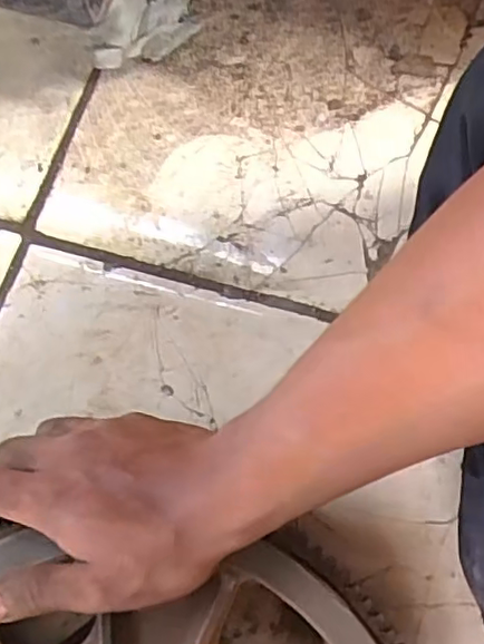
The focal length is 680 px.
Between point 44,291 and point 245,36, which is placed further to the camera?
point 245,36

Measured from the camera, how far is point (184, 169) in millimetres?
477

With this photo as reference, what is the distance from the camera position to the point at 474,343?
216 mm

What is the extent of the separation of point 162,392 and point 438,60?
318 millimetres

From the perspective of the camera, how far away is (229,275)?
45.5cm

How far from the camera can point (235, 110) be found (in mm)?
489

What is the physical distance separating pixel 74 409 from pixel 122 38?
24.2 centimetres

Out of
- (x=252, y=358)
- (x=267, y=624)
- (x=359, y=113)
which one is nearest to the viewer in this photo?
(x=267, y=624)

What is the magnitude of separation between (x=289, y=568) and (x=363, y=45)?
373 mm

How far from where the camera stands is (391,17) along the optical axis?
1.656 ft

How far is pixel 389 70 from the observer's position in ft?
1.632

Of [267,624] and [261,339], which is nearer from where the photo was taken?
[267,624]

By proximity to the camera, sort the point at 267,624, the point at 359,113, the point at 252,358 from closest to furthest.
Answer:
the point at 267,624 < the point at 252,358 < the point at 359,113

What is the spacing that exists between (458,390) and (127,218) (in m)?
0.296

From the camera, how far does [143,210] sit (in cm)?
46.8

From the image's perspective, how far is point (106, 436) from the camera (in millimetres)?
356

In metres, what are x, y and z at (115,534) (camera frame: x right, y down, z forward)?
(-0.057, 0.096, 0.318)

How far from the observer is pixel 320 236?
46.2 centimetres

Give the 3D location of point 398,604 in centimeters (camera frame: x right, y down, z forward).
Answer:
(9.0, 16.2, 39.4)

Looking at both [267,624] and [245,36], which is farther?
[245,36]

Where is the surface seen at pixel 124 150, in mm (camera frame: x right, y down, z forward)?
(-82, -121, 482)

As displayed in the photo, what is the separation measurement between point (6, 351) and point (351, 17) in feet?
1.135

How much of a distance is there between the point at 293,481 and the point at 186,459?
0.223 feet
